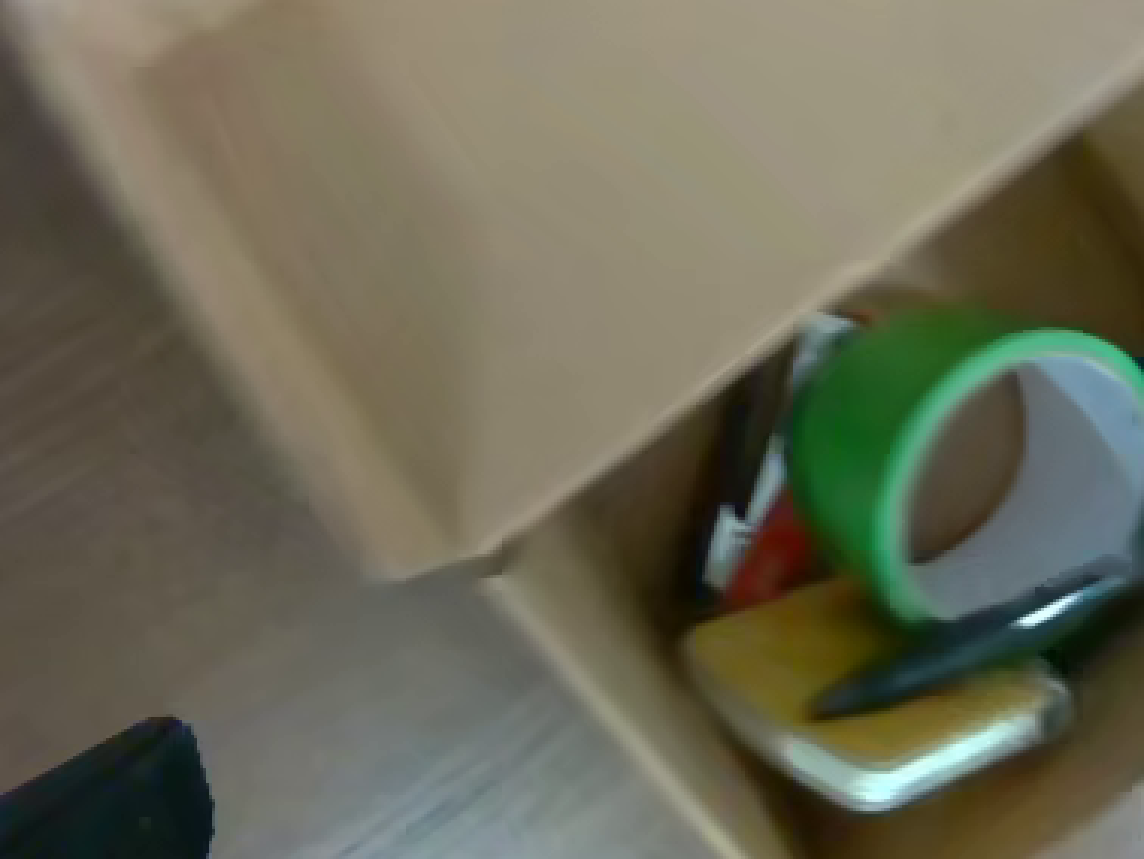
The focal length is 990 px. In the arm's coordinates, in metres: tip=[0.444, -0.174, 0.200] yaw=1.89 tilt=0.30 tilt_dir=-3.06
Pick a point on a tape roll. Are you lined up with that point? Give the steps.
Tape roll: pixel (888, 391)
Going straight down, the gripper lands at: (646, 419)
Offset right in the picture ≈ 0.059 m
Offset up in the picture ≈ 0.016 m
Picture right, in the arm's axes = (cos(yaw), sin(yaw)) = (cos(1.89), sin(1.89)) = (-0.314, 0.949)
Picture up, in the arm's axes = (-sin(yaw), cos(yaw)) = (-0.949, -0.314)
Move = offset right · picture right + offset up · picture up = 0.059 · (-0.314, 0.949) + 0.016 · (-0.949, -0.314) = (-0.034, 0.051) m
Goal = tip + move = (0.444, -0.174) + (-0.034, 0.051) = (0.410, -0.123) m
Length of the move = √((-0.034)² + 0.051²) = 0.061 m
Lined up (within 0.02 m)? 0.061 ≥ 0.02, so no
